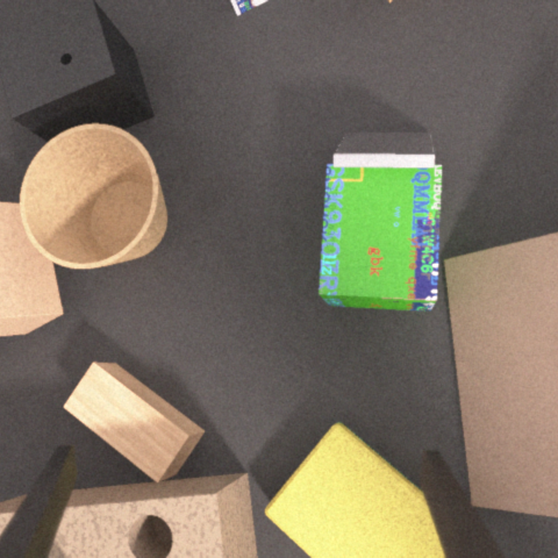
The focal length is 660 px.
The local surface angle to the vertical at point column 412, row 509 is 90°.
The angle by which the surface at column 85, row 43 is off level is 0°.
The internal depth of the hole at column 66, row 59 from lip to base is 0.6 cm.
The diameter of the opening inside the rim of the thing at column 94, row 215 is 7.9 cm.
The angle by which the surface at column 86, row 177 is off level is 75°.
